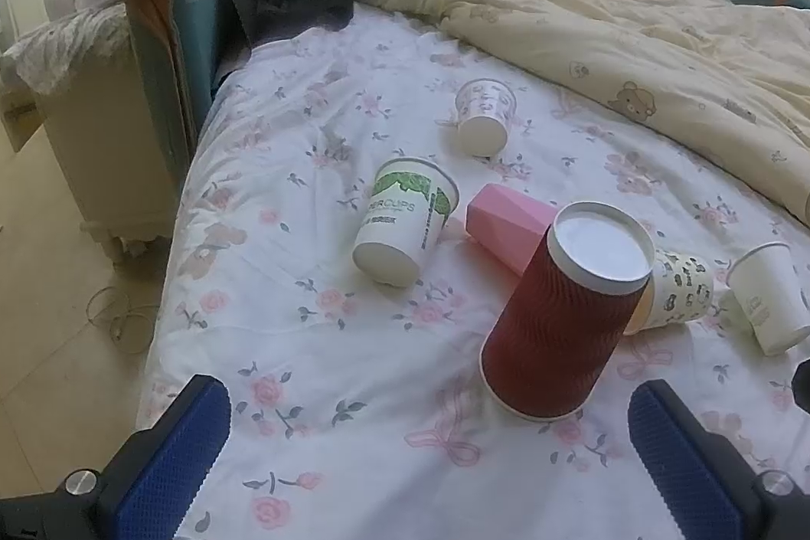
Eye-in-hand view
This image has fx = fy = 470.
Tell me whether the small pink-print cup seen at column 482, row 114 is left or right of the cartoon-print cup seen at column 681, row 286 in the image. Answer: Left.
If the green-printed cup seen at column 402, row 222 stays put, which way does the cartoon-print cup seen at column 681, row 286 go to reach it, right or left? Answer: Left.
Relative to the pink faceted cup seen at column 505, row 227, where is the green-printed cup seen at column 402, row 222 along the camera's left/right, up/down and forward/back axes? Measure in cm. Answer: Left 7.8 centimetres / up 0.2 centimetres / back 2.5 centimetres.
